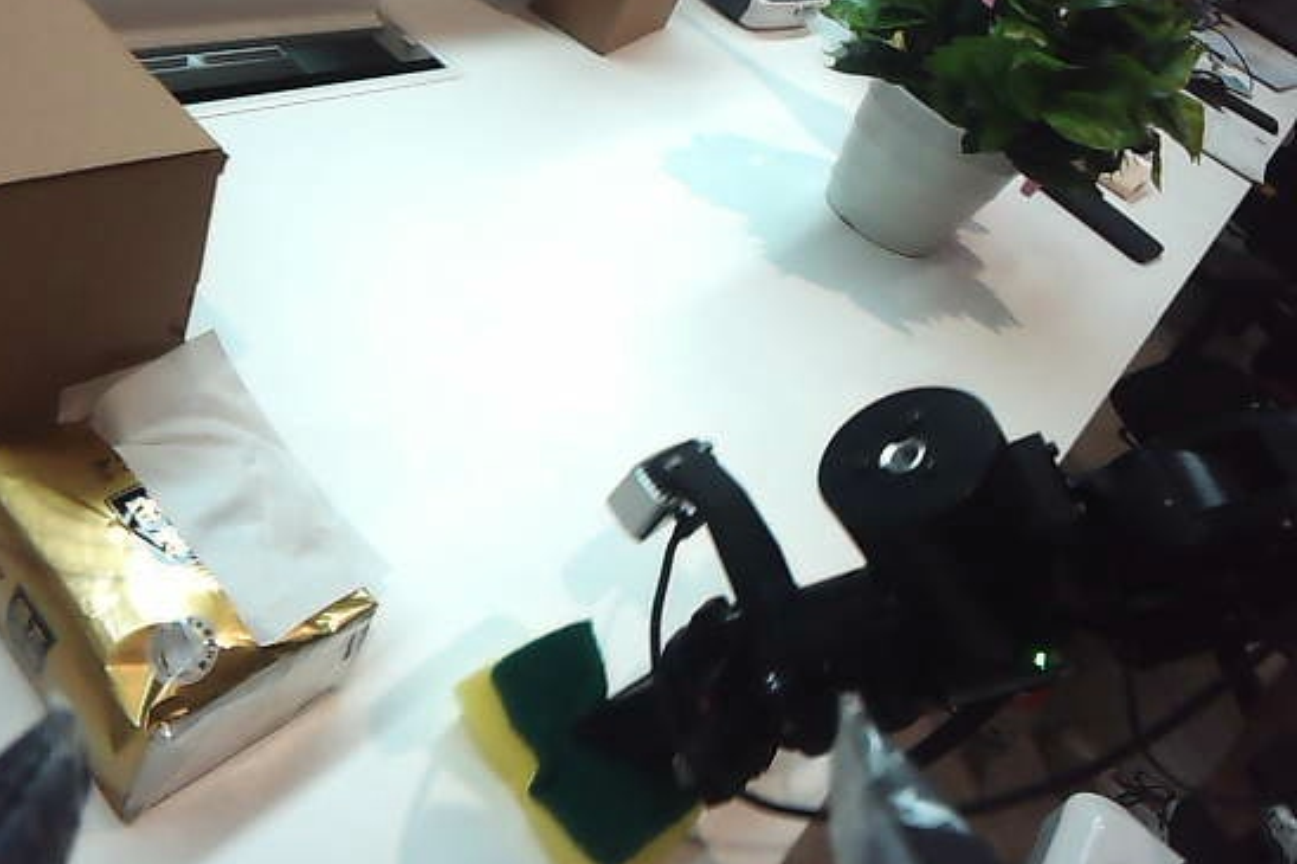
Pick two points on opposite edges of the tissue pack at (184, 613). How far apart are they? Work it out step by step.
Real size ≈ 14.1 cm
Endpoints: (63, 426), (264, 736)
Apparent size = √((264 - 63)² + (736 - 426)²) = 369 px
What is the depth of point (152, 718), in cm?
35.3
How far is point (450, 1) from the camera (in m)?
1.019
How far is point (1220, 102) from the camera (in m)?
2.054
